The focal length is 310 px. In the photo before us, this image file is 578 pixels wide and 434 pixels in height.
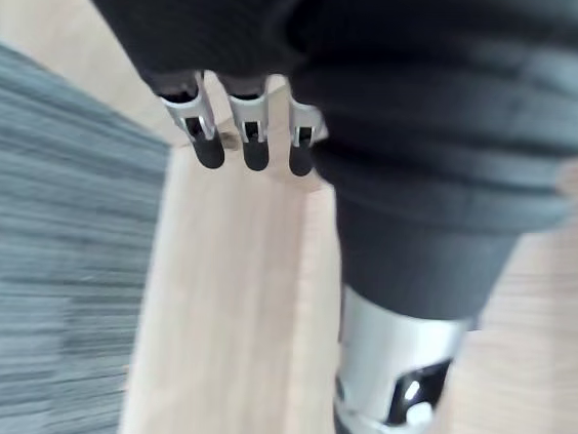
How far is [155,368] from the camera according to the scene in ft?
1.785

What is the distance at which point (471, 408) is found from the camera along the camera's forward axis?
467 millimetres

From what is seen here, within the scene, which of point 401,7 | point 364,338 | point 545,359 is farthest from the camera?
point 545,359

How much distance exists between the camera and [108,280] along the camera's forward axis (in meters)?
0.553

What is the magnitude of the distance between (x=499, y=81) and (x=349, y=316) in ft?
0.154

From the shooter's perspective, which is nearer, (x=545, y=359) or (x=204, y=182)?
(x=545, y=359)

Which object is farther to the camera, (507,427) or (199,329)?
(199,329)

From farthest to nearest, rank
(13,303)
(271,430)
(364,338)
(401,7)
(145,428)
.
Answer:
1. (271,430)
2. (145,428)
3. (13,303)
4. (364,338)
5. (401,7)

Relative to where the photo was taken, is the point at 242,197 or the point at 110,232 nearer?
the point at 110,232

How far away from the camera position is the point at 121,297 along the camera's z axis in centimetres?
56.5

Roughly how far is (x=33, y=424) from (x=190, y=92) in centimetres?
61.7

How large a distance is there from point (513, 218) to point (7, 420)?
672 mm

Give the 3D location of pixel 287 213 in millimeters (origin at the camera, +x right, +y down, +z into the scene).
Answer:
(-4, -8, 726)

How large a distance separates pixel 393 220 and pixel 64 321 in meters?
0.616

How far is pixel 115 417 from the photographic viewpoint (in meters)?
0.546

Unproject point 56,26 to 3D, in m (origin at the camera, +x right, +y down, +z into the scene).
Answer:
(-0.302, -0.248, 0.419)

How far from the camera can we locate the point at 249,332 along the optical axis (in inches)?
25.42

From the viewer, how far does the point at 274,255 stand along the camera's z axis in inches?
27.35

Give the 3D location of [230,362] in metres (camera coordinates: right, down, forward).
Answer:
(-0.118, 0.290, 0.616)

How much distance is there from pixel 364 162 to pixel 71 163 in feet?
1.997

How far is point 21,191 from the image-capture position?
48.2cm

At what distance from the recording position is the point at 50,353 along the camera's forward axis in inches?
19.43
